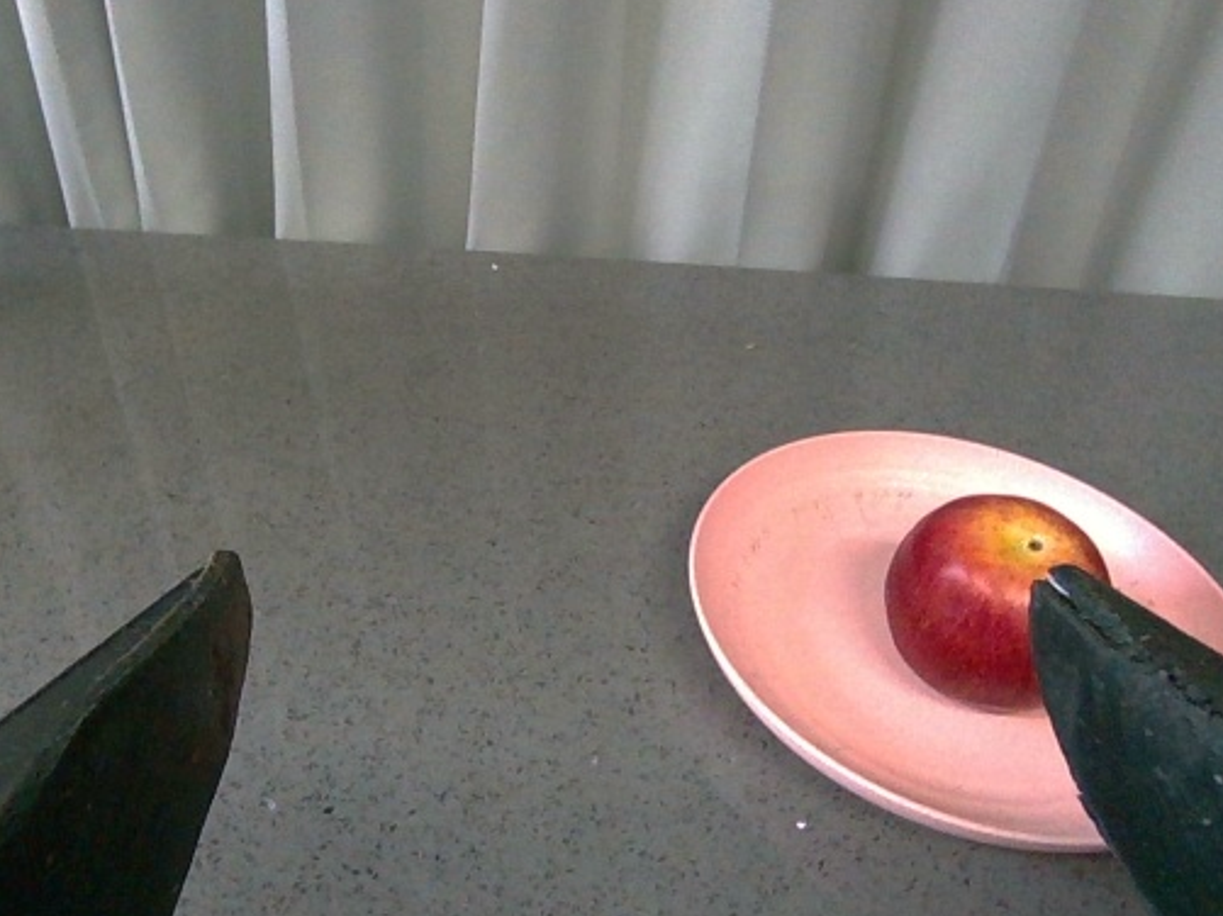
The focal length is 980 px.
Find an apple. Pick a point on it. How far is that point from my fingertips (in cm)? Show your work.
Where the fingertips would meet: pixel (626, 594), depth ≈ 10.2 cm
Apple: pixel (970, 593), depth ≈ 35.4 cm
Forward = object depth - fingertip depth = 35.4 - 10.2 = 25.2 cm
Right of the fingertips ≈ 14.8 cm
Down from the fingertips ≈ 5.3 cm
Straight-line distance = √(forward² + right² + down²) = √(25.2² + 14.8² + 5.3²) = 29.7 cm
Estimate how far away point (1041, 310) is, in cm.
68.4
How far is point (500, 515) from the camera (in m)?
0.48
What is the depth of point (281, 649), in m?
0.41
